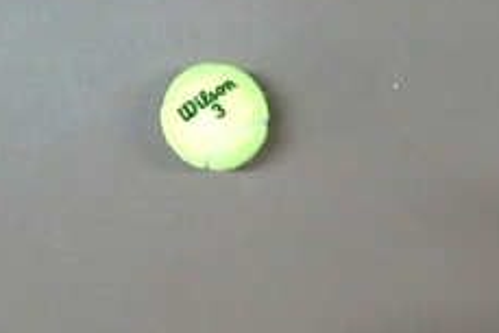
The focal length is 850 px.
How wide does the ball measure (centimetres)? Return JSON.
=> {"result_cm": 7.0}
How far into the scene is the ball, counting from the camera (centimetres)? Return JSON.
=> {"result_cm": 52.4}
